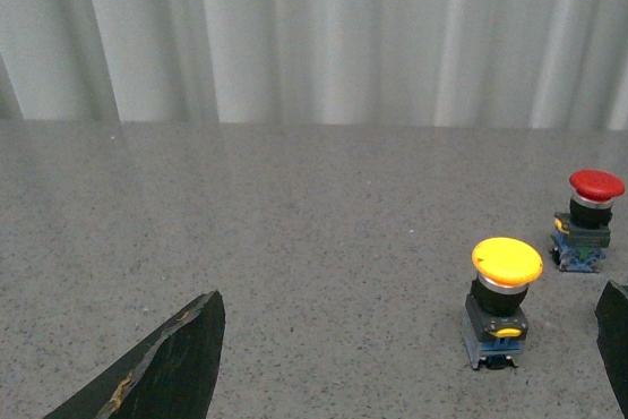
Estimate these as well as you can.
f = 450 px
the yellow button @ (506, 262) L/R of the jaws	right
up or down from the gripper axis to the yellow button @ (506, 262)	down
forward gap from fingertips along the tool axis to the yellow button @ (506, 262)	0.127 meters
